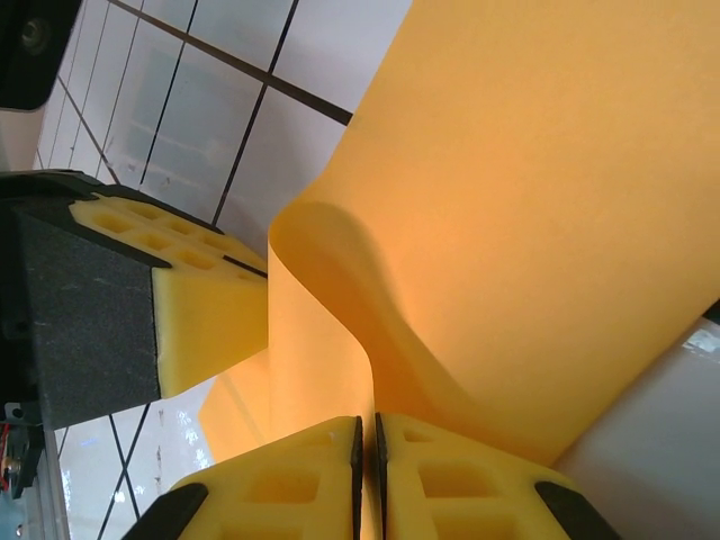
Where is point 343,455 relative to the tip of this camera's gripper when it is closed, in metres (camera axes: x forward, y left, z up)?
(-0.021, 0.005, 0.005)

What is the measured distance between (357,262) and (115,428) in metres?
0.20

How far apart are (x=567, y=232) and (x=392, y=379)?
1.97 inches

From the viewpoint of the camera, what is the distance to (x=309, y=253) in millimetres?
123

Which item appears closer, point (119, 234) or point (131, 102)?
point (119, 234)

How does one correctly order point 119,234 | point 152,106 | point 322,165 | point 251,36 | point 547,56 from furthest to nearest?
point 152,106 → point 251,36 → point 322,165 → point 119,234 → point 547,56

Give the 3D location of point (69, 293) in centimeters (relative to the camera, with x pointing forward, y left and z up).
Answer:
(10.5, 6.9, -0.4)

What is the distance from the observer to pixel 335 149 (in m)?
0.13

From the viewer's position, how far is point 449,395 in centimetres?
9.4

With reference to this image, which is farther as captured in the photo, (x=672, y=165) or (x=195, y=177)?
(x=195, y=177)

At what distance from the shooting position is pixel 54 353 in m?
0.11

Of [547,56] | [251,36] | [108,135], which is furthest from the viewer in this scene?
[108,135]

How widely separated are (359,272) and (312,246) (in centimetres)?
1.7

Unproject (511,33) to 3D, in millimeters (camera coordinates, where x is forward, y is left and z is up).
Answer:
(93, -32, 51)

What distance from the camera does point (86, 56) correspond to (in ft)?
1.32

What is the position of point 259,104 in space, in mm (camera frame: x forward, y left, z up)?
(167, 38, 64)

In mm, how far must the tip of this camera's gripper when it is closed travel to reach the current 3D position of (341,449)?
21

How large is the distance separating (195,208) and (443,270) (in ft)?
0.45

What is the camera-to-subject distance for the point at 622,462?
71 millimetres

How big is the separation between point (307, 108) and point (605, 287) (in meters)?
0.11

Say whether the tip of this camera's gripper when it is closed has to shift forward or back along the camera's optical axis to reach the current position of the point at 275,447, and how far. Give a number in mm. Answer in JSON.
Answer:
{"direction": "back", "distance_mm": 18}

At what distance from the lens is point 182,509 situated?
5.8cm

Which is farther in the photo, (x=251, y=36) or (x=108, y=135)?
(x=108, y=135)

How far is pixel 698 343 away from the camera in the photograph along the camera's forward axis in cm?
6.6

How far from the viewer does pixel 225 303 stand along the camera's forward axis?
0.12m

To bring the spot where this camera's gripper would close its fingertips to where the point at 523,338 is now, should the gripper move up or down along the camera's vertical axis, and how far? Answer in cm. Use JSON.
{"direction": "up", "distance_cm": 2.2}

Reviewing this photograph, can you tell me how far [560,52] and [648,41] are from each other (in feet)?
0.05
